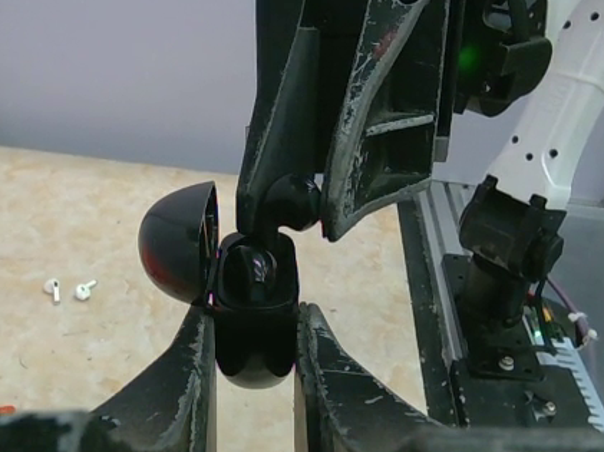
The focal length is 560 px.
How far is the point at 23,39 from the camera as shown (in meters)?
0.807

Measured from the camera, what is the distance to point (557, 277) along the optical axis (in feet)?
2.299

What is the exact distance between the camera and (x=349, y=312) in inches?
23.49

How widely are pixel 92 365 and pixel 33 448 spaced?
19.49 inches

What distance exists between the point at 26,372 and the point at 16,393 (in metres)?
0.024

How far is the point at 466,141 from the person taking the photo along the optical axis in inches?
33.52

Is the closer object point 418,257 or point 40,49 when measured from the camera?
point 418,257

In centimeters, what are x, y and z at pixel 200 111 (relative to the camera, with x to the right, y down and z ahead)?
(-15.5, -17.3, 84.3)

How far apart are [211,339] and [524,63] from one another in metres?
0.253

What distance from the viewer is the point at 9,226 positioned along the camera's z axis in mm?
655

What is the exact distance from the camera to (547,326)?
0.604 meters

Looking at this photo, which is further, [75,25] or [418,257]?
[75,25]

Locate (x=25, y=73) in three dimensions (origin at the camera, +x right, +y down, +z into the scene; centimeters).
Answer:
(-42.5, -23.4, 83.3)

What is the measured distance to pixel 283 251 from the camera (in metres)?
0.135

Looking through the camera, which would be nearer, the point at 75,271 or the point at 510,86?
the point at 510,86

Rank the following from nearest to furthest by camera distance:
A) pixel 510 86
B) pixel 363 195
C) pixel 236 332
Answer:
pixel 236 332 < pixel 363 195 < pixel 510 86

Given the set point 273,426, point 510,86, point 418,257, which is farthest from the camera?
point 418,257

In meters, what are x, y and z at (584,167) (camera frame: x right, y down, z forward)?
(0.410, -0.085, 0.851)

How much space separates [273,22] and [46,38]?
0.758 meters

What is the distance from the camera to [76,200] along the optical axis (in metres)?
0.723

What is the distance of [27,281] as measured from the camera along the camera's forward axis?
570 mm

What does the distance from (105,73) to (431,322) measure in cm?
58.5

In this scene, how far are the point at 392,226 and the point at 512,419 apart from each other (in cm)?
32.3
